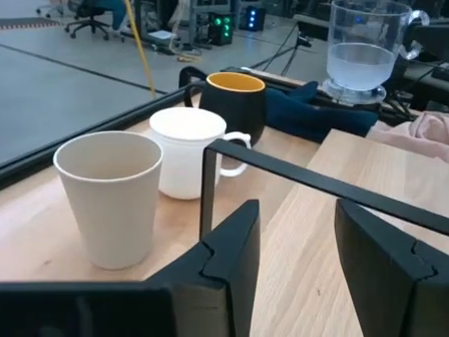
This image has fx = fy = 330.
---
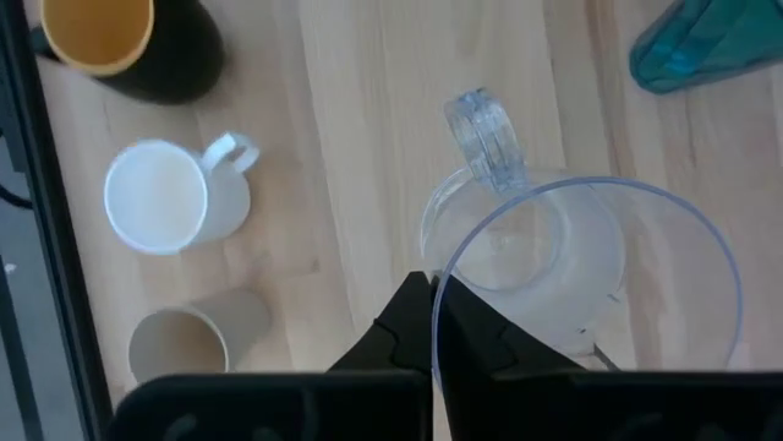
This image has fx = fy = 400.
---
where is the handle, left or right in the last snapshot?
Left.
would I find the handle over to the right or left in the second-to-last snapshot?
Right.
